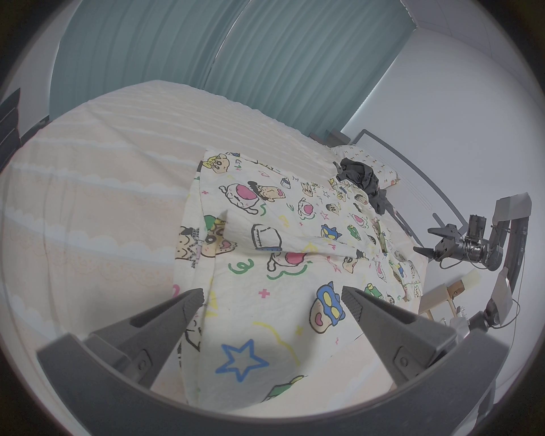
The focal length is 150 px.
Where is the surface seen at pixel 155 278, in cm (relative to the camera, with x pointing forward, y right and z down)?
(8.8, -8.6, 4.5)

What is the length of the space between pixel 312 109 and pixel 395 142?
3.104ft

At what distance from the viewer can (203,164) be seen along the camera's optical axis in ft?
0.66

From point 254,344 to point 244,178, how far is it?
214mm

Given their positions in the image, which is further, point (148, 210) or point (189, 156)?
point (189, 156)

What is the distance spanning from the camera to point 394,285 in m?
0.23

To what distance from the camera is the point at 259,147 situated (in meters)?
0.39

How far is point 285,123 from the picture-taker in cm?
141.6

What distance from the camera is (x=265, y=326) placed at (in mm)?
81

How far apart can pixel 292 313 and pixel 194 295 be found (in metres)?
0.07

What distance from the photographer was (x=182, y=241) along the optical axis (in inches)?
4.58

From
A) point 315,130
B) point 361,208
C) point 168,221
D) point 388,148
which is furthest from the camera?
point 315,130

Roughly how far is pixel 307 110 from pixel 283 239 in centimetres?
174.0

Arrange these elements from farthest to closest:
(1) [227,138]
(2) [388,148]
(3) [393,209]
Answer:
1. (2) [388,148]
2. (3) [393,209]
3. (1) [227,138]

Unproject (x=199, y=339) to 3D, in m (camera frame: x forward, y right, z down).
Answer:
(0.067, -0.044, 0.073)

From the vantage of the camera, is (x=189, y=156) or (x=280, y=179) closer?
(x=189, y=156)

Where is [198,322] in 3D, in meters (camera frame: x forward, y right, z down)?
(0.077, -0.047, 0.067)

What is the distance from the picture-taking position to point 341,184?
1.672ft

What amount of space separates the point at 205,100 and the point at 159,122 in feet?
1.60

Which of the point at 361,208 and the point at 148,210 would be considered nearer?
the point at 148,210

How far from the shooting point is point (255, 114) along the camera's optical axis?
2.736 ft

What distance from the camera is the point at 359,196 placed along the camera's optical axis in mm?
472

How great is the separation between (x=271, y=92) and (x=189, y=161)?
55.29 inches
